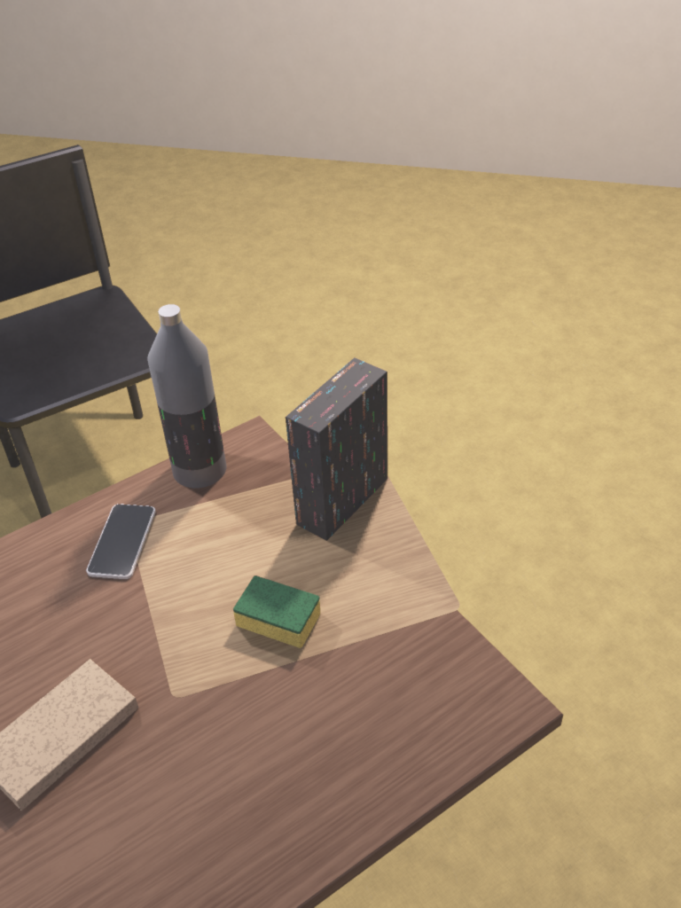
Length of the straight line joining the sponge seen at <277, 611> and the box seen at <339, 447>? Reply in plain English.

The vector from the sponge seen at <277, 611> to the box seen at <339, 447> has a length of 0.24 metres.

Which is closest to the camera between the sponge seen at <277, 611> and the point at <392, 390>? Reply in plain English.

Of the sponge seen at <277, 611> and the point at <392, 390>, the camera is closer to the sponge seen at <277, 611>.

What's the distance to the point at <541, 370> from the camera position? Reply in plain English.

From the lens, the point at <541, 370> is about 2.94 metres away.

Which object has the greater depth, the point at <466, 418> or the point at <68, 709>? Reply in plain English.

Of the point at <466, 418> and the point at <68, 709>, the one with the larger depth is the point at <466, 418>.

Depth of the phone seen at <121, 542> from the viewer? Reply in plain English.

From the lens, the phone seen at <121, 542> is about 1.42 metres away.

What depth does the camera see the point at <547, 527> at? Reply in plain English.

In camera coordinates, the point at <547, 527> has a depth of 2.47 metres.

